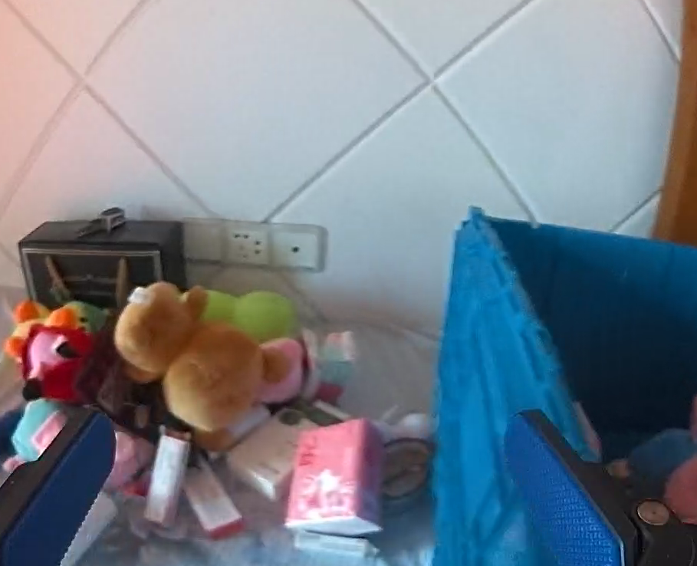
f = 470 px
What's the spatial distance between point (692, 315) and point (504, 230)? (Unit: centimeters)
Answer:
~30 cm.
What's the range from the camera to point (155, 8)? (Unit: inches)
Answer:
~25 in.
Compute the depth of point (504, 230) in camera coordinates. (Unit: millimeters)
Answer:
~499 mm.
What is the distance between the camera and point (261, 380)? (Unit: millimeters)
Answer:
~506 mm.
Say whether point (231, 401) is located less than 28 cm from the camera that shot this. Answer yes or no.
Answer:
No.
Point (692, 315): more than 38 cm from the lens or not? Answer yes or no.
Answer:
Yes.
